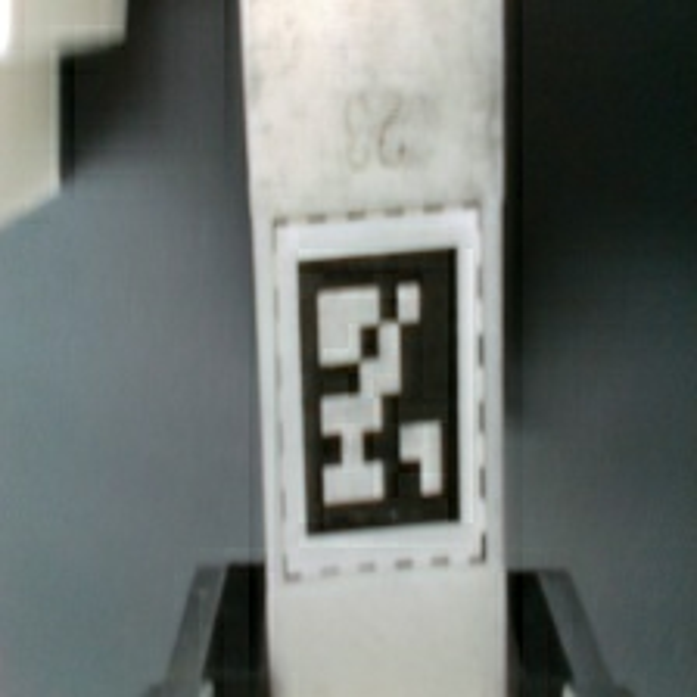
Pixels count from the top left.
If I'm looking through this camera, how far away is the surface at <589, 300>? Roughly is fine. I'd estimate 10cm.
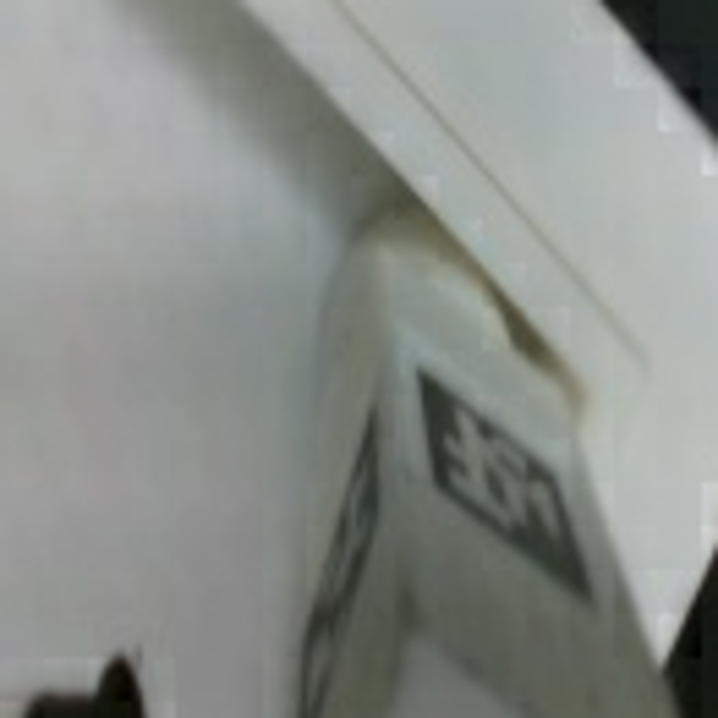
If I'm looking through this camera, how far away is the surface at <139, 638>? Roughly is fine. I'd estimate 17cm.
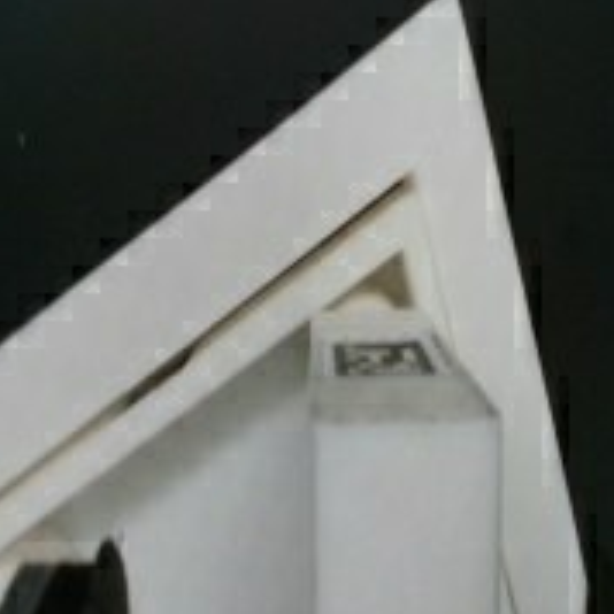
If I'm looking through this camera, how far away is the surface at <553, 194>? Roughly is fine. I'd estimate 17cm.
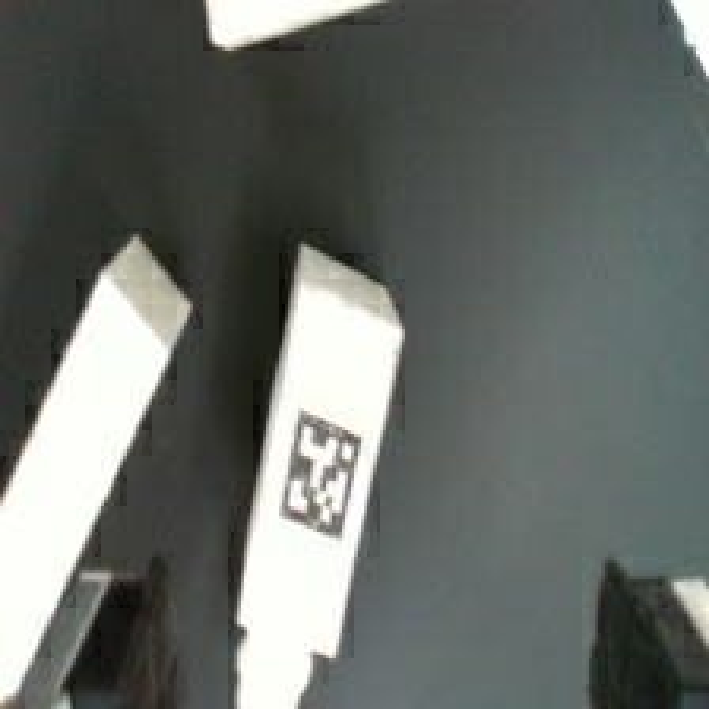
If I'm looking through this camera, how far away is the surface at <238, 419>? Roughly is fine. I'd estimate 17cm.
